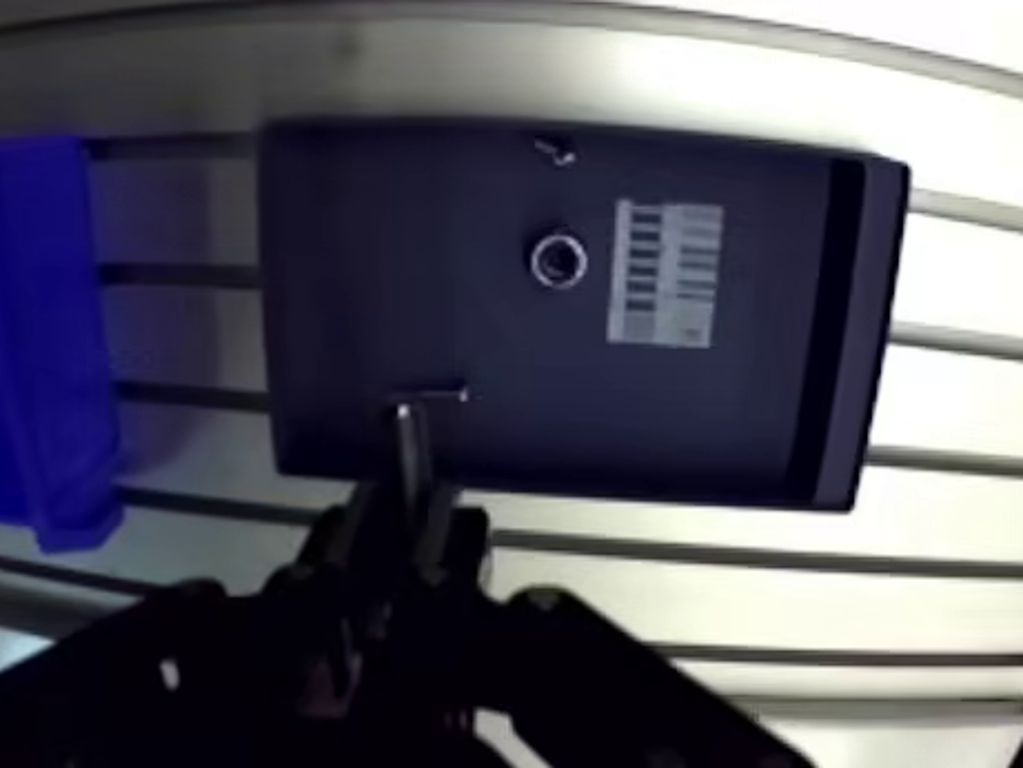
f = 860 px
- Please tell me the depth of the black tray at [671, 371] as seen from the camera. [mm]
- About 300 mm.
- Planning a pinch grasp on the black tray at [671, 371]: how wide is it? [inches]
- About 5.1 in.
